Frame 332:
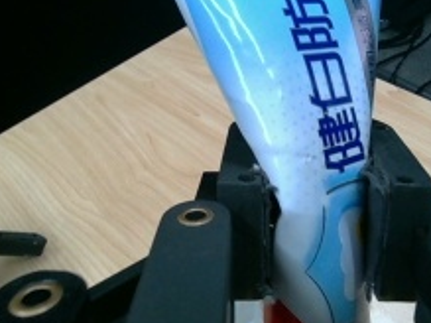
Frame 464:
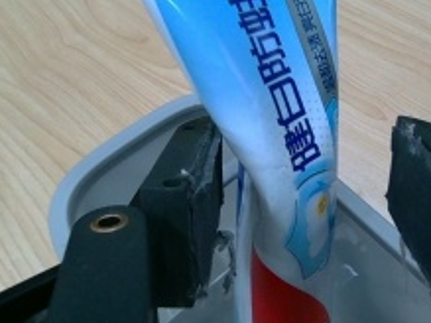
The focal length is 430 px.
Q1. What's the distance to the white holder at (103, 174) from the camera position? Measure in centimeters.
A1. 15.0 centimetres.

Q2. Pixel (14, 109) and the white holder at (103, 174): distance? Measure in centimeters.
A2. 20.7 centimetres.

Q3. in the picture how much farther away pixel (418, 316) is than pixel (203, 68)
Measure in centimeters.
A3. 2.8 centimetres.

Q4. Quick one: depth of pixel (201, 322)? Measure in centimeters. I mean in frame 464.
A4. 22.1 centimetres.

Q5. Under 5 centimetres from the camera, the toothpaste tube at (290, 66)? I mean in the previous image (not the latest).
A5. No.

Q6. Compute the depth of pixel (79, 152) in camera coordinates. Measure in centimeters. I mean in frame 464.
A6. 29.4 centimetres.

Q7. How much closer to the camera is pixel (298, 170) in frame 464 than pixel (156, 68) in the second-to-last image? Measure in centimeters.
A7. 49.3 centimetres.

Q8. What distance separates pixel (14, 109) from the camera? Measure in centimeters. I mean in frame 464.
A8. 32.4 centimetres.

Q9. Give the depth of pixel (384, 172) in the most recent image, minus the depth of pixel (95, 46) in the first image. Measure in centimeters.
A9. -60.3 centimetres.

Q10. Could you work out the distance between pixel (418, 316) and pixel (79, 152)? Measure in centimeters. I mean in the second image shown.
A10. 23.6 centimetres.

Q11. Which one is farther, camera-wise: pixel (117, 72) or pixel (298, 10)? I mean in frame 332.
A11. Pixel (117, 72).

